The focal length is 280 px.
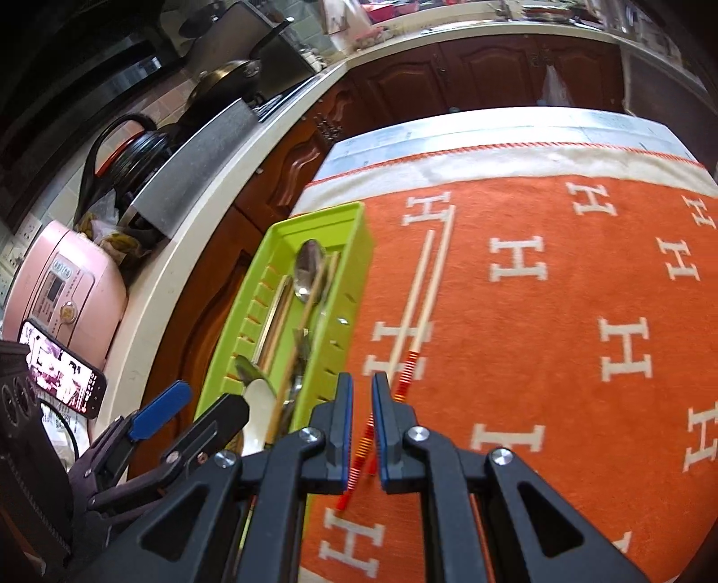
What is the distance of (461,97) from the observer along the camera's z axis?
2.446 ft

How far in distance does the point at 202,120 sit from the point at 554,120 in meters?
0.865

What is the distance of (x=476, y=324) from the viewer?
0.182 metres

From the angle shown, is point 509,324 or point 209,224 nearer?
point 509,324

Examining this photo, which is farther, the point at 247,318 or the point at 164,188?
the point at 164,188

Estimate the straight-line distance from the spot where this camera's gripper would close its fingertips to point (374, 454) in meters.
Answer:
0.073

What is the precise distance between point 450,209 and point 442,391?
0.168 metres

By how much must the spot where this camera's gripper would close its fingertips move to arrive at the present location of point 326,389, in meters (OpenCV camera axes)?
(-0.025, 0.020, 0.056)

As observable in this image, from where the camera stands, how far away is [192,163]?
1.140ft

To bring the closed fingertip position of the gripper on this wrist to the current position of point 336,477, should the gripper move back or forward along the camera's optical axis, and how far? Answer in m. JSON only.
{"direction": "back", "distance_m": 0.063}

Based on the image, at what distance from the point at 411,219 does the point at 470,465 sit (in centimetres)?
23.7

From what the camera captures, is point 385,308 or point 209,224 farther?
point 209,224

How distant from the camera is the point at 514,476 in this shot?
0.055 m

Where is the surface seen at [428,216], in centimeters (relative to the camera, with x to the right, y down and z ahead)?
(6.7, -9.0, 25.2)

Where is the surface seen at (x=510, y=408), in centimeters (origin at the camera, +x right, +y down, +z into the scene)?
(9.3, 6.2, 14.4)

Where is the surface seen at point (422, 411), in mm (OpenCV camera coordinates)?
(41, 68, 170)

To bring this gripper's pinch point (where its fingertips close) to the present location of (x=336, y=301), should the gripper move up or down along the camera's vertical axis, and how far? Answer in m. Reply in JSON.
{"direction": "up", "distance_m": 0.041}

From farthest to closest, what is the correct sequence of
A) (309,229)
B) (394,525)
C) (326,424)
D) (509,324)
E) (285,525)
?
(309,229) → (509,324) → (394,525) → (326,424) → (285,525)

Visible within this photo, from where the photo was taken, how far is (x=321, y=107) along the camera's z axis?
607mm

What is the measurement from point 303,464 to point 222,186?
1.348 ft

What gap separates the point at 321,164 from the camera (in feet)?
2.025

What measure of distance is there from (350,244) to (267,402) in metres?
0.143

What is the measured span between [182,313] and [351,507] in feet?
1.039

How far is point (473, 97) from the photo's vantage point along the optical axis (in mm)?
731

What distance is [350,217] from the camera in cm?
25.1

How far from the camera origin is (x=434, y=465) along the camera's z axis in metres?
0.064

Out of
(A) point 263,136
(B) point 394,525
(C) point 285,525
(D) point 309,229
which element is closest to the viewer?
(C) point 285,525
